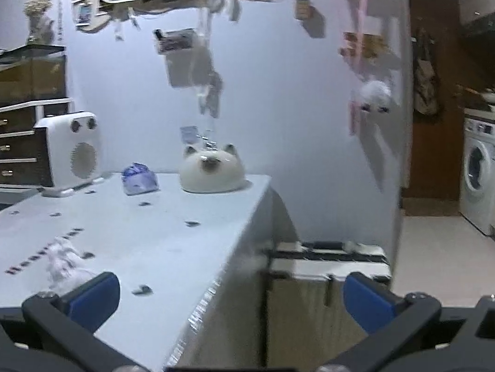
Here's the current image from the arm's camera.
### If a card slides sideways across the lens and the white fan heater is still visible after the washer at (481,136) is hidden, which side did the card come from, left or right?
right

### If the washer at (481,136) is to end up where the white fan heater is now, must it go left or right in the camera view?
left

